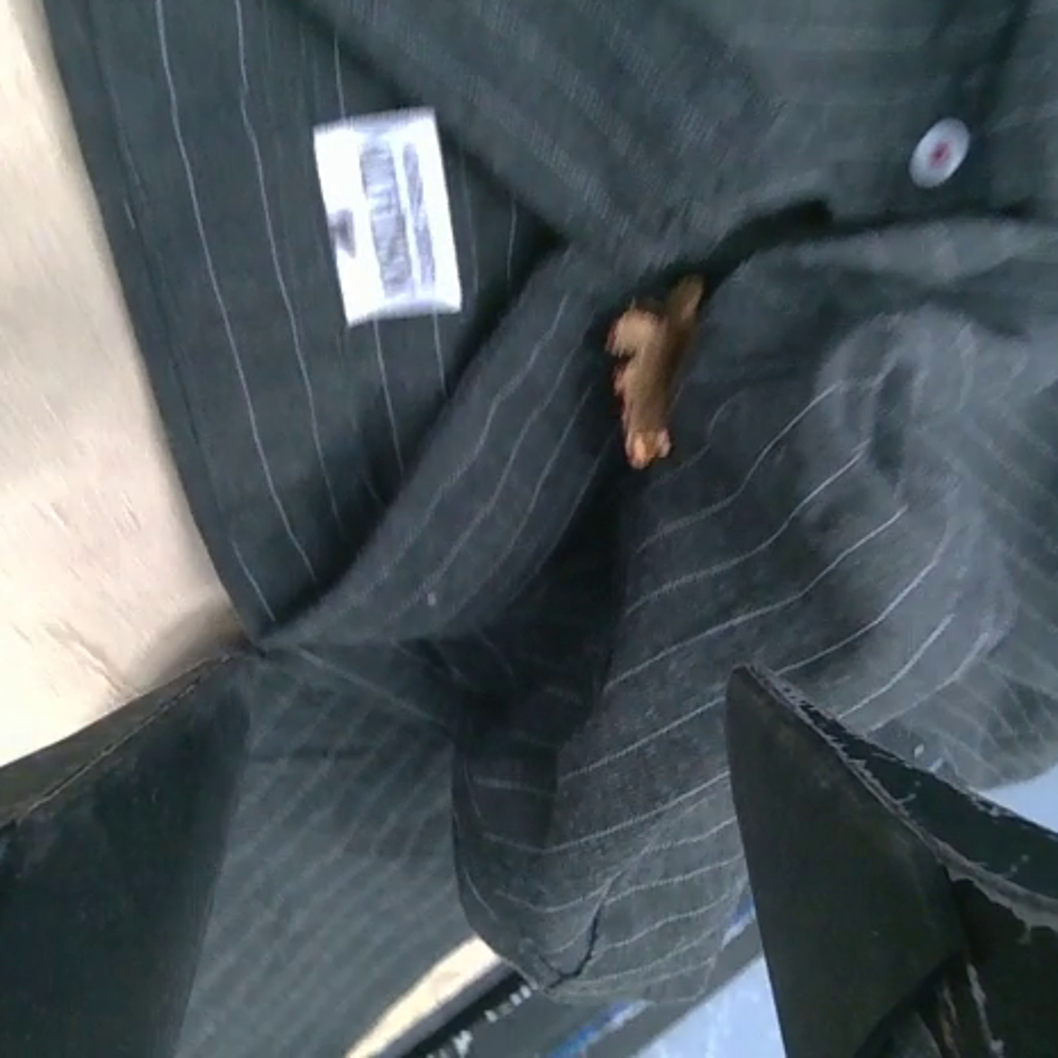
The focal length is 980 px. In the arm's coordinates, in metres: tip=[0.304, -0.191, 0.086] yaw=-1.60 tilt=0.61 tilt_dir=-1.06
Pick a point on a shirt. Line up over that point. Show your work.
Shirt: at (833, 513)
Spot straight below the gripper: (328, 488)
Gap right in the image ≈ 0.066 m
Gap up in the image ≈ 0.011 m (measured in the arm's xy plane; from this camera angle, the point appears below the landing spot)
Image right, in the arm's axes = (cos(yaw), sin(yaw)) = (cos(-1.60), sin(-1.60)) = (-0.029, -1.000)
Image up, in the arm's axes = (-sin(yaw), cos(yaw)) = (1.000, -0.029)
Move = gap right · image right + gap up · image up = 0.066 · (-0.029, -1.000) + 0.011 · (1.000, -0.029) = (0.009, -0.066) m
New position = tip + move = (0.304, -0.191) + (0.009, -0.066) = (0.313, -0.257) m
Length of the move = √(0.009² + (-0.066)²) = 0.067 m
Lined up already (within 0.02 m)? 0.067 ≥ 0.02, so no
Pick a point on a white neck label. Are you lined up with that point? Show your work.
White neck label: at (383, 212)
Spot straight below the gripper: (328, 488)
Gap right in the image ≈ 0.013 m
Gap up in the image ≈ 0.054 m
Image right, in the arm's axes = (cos(yaw), sin(yaw)) = (cos(-1.60), sin(-1.60)) = (-0.029, -1.000)
Image up, in the arm's axes = (-sin(yaw), cos(yaw)) = (1.000, -0.029)
Move = gap right · image right + gap up · image up = 0.013 · (-0.029, -1.000) + 0.054 · (1.000, -0.029) = (0.054, -0.015) m
New position = tip + move = (0.304, -0.191) + (0.054, -0.015) = (0.358, -0.206) m
Length of the move = √(0.054² + (-0.015)²) = 0.056 m
Lined up (within 0.02 m)? 0.056 ≥ 0.02, so no
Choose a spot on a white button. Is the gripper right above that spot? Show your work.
White button: at (936, 153)
Spot straight below the gripper: (328, 488)
Gap right in the image ≈ 0.124 m
Gap up in the image ≈ 0.060 m
Image right, in the arm's axes = (cos(yaw), sin(yaw)) = (cos(-1.60), sin(-1.60)) = (-0.029, -1.000)
Image up, in the arm's axes = (-sin(yaw), cos(yaw)) = (1.000, -0.029)
Move = gap right · image right + gap up · image up = 0.124 · (-0.029, -1.000) + 0.060 · (1.000, -0.029) = (0.056, -0.126) m
New position = tip + move = (0.304, -0.191) + (0.056, -0.126) = (0.360, -0.317) m
Length of the move = √(0.056² + (-0.126)²) = 0.138 m
Lined up (within 0.02 m)? 0.138 ≥ 0.02, so no
